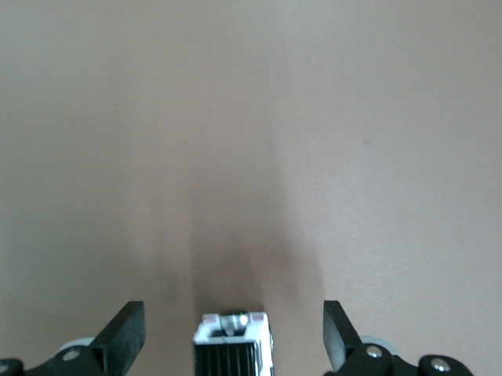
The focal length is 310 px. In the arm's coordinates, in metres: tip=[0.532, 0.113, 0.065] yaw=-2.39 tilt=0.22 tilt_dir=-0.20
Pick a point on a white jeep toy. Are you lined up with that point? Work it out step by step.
White jeep toy: pixel (232, 341)
Spot straight below the gripper: (253, 278)
Offset right in the image ≈ -0.006 m
Offset up in the image ≈ -0.025 m
Image right, in the arm's axes = (cos(yaw), sin(yaw)) = (cos(-2.39), sin(-2.39)) = (-0.731, -0.683)
Image up, in the arm's axes = (-sin(yaw), cos(yaw)) = (0.683, -0.731)
Move = offset right × image right + offset up × image up = -0.006 × (-0.731, -0.683) + (-0.025) × (0.683, -0.731) = (-0.013, 0.022) m
New position = tip + move = (0.532, 0.113) + (-0.013, 0.022) = (0.519, 0.135) m
Distance to move = √((-0.013)² + 0.022²) = 0.026 m
Lined up (within 0.02 m)? 0.026 ≥ 0.02, so no
